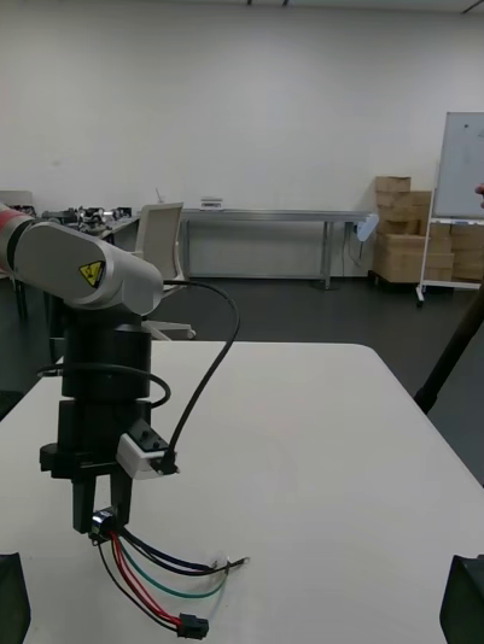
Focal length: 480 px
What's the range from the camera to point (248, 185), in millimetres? 5020 millimetres
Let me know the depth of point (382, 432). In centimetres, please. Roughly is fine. 77 centimetres
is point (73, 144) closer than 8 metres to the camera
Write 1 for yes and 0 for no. 1
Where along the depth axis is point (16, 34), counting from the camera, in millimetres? 4651 millimetres
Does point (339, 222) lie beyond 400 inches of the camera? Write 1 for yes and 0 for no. 0
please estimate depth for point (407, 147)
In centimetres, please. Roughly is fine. 499 centimetres
